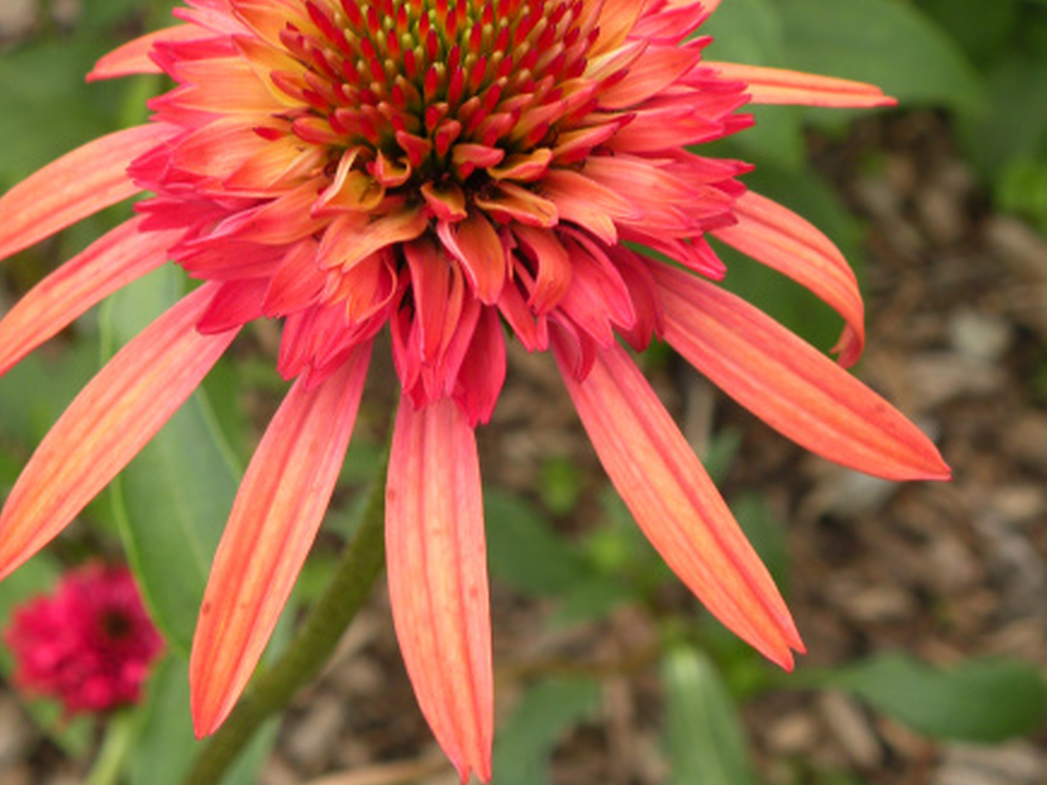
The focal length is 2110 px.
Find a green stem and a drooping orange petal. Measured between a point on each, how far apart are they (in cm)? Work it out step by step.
Green stem: pixel (273, 687), depth ≈ 21.1 cm
Drooping orange petal: pixel (273, 535), depth ≈ 18.6 cm
Difference across the image ≈ 1.8 cm
Depth difference = 21.1 - 18.6 = 2.5 cm
Distance = sqrt(difference across the image^2 + depth difference^2) = sqrt(1.8^2 + 2.5^2) = 3.1 cm
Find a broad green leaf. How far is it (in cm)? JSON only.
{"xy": [172, 480], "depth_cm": 21.8}
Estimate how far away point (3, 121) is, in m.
0.352
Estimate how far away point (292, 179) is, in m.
0.193
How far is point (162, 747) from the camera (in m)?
0.269
